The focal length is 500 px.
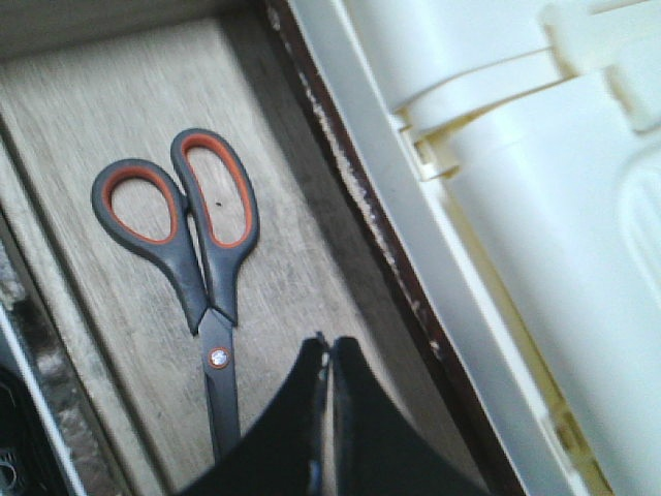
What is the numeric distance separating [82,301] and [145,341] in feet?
0.112

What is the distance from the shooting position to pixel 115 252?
24.8 cm

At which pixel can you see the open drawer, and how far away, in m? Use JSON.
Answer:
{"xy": [94, 93], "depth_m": 0.267}

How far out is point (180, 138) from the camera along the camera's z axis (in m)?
0.268

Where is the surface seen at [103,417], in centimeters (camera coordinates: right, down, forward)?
(-9.4, 7.4, 20.8)

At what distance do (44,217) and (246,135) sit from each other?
0.111 m

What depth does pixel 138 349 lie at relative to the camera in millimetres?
239

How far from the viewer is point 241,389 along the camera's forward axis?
251 millimetres

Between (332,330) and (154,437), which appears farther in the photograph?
(332,330)

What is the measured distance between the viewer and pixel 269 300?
0.890 feet

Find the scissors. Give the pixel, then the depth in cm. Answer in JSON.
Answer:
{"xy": [212, 271], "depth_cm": 25.6}

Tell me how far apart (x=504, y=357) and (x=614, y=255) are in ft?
0.169

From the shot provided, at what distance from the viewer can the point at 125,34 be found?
10.73 inches

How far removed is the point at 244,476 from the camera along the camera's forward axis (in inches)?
2.55

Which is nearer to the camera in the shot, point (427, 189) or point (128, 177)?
point (427, 189)

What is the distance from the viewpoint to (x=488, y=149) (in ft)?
0.574

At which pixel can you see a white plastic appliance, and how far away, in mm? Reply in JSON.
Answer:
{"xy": [537, 207], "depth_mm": 175}

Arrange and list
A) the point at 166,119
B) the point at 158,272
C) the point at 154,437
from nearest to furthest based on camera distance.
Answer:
the point at 154,437
the point at 158,272
the point at 166,119

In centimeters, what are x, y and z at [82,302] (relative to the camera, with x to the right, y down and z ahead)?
(-11.7, 3.0, 23.6)

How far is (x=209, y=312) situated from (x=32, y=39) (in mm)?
155
